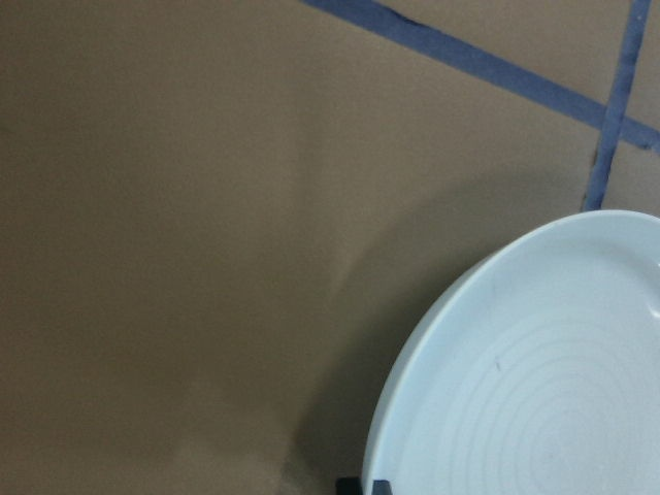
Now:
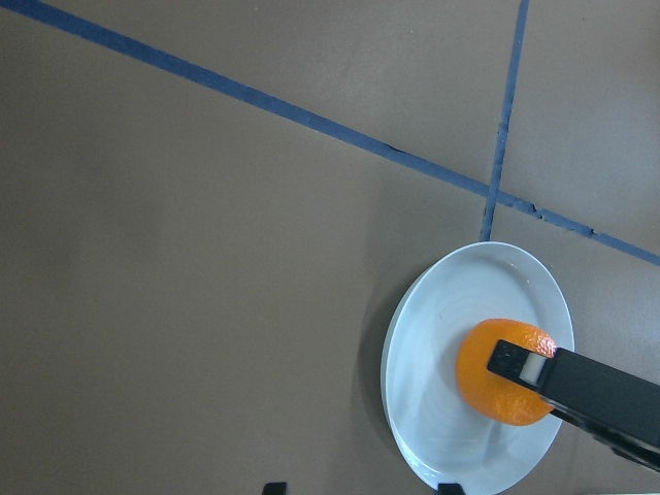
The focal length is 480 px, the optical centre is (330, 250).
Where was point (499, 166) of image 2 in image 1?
[628, 68]
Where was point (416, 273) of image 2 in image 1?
[448, 281]
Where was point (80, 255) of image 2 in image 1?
out of view
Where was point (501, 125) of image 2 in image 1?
out of view
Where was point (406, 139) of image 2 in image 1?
[434, 1]
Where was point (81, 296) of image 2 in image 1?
out of view
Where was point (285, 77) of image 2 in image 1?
out of view
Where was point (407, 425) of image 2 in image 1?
out of view
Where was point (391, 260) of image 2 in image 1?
[394, 254]
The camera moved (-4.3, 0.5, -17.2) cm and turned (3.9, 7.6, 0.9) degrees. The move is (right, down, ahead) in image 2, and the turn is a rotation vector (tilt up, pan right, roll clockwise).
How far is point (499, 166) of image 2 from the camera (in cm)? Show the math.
Same point in image 1: (628, 68)
Lens distortion: small
Without the rotation = (628, 68) rotated by (-3.9, -7.6, -0.9) degrees = (538, 112)
Parallax in y = 112 - 166 = -54 px
Pixels from centre = 112 - 250 = -138 px
Depth = (focal length × move down - pixels from centre × move ahead) / parallax = (480 × 0.5 - (-138) × (-17.2)) / (-54) = (240 - 2373.6) / (-54) = -2133.6 / (-54) = 39.5 cm
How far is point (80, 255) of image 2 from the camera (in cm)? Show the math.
Same point in image 1: out of view, so can't triangulate
Depth by eye ≈ 24.9 cm
